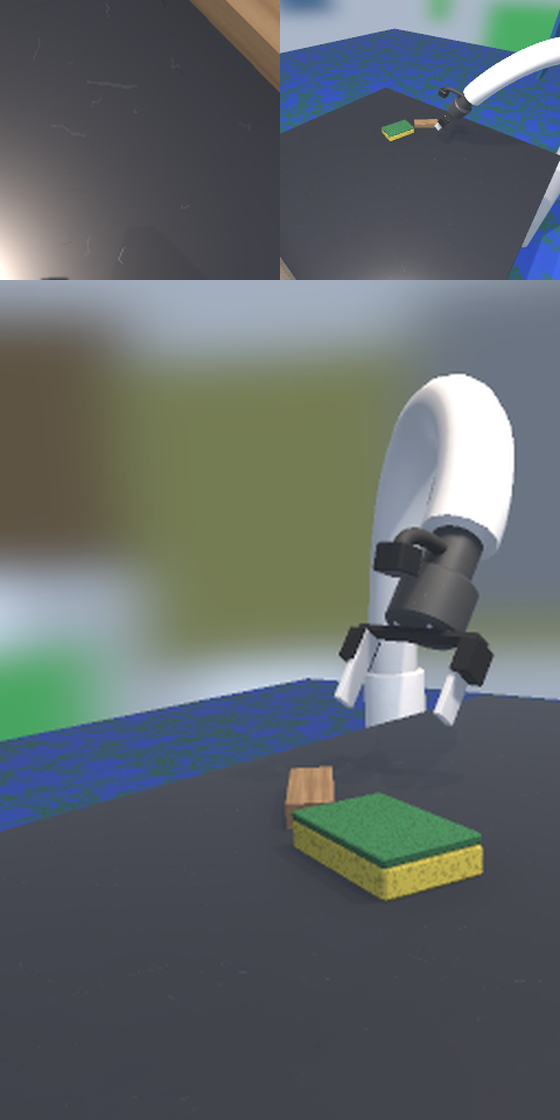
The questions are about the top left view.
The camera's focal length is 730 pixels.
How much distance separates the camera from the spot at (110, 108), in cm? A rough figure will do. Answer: 18 cm
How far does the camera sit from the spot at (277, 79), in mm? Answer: 173 mm
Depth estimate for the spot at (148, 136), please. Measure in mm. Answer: 176 mm
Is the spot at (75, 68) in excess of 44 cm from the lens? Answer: No
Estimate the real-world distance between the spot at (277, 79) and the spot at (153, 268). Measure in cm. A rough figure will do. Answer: 5 cm
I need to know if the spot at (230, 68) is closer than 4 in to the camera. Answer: No
